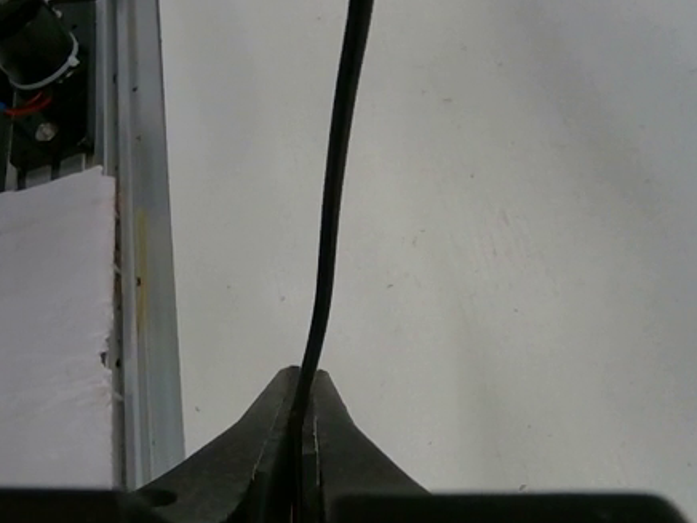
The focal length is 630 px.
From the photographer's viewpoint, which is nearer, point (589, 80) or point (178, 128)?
point (589, 80)

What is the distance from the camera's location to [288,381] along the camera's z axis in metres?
0.134

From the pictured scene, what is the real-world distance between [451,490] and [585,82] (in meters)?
0.273

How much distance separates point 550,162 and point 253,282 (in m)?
0.195

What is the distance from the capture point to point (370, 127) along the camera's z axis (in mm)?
437

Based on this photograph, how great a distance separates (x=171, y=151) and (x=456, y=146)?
0.684 ft

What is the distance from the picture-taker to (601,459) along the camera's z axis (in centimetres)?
29.1

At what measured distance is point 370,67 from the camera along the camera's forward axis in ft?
1.531

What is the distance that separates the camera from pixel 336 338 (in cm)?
35.7

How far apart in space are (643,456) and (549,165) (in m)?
0.179

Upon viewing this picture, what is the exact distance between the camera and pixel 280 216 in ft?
1.355

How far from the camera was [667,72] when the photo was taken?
40.4 cm

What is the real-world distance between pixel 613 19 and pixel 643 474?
0.999 ft

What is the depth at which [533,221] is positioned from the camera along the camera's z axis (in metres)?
0.368

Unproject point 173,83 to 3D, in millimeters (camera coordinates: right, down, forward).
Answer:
(-140, -141, 509)

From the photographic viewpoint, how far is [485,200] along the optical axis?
383 millimetres

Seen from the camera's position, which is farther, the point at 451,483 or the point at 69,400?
the point at 69,400

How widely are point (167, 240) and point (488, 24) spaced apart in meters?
0.273

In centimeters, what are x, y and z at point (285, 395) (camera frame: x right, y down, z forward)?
(-1.3, 2.7, 12.2)

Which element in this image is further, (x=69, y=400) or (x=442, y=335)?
(x=69, y=400)

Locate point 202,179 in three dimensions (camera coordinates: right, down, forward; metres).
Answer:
(-0.104, -0.057, 0.447)

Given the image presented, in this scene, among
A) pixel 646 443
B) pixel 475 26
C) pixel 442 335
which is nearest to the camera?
pixel 646 443

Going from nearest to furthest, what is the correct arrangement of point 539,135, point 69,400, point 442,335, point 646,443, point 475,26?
point 646,443, point 442,335, point 69,400, point 539,135, point 475,26
